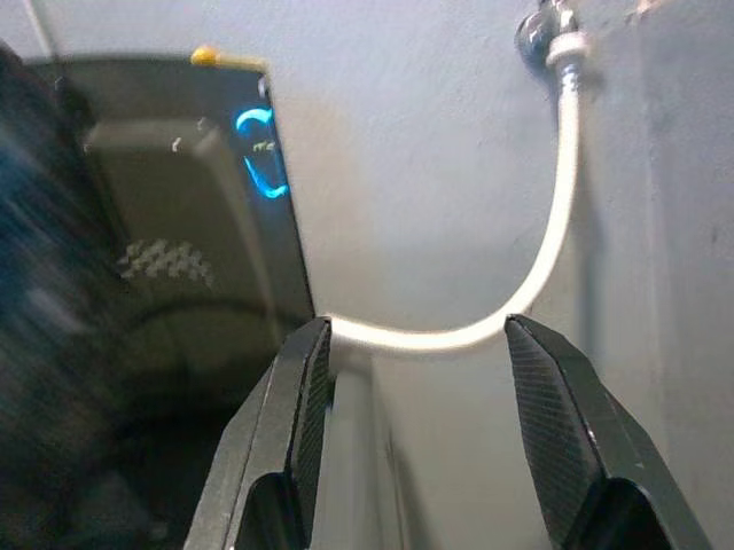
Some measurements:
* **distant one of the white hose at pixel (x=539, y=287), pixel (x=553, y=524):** The white hose at pixel (x=539, y=287).
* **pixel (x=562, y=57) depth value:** 429 mm.
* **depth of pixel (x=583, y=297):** 521 mm.
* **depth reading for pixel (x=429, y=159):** 487 mm.
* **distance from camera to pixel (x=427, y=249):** 508 mm.
